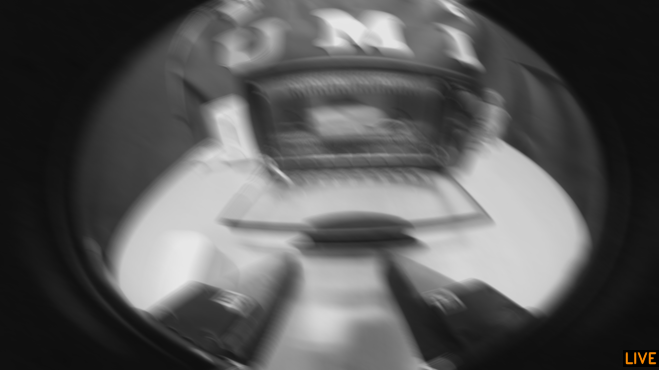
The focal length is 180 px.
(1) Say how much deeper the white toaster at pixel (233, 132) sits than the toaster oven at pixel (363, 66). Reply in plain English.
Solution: The difference in camera distance, the white toaster at pixel (233, 132) minus the toaster oven at pixel (363, 66), is 11.5 cm.
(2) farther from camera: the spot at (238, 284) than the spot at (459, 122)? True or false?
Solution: False
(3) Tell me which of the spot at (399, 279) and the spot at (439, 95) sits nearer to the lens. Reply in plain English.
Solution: Of the spot at (399, 279) and the spot at (439, 95), the shallower in depth is the spot at (399, 279).
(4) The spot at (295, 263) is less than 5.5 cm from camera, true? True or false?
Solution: False
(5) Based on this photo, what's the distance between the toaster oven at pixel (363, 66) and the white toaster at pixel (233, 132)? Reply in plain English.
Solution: The 3D distance between the toaster oven at pixel (363, 66) and the white toaster at pixel (233, 132) comes to 23.0 cm.
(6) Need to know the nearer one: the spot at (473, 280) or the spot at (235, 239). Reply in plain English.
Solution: When the spot at (473, 280) and the spot at (235, 239) are compared by distance to the camera, the closer is the spot at (473, 280).
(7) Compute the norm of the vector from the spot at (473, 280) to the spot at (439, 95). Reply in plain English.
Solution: The spot at (473, 280) and the spot at (439, 95) sit about 23.4 cm from each other.
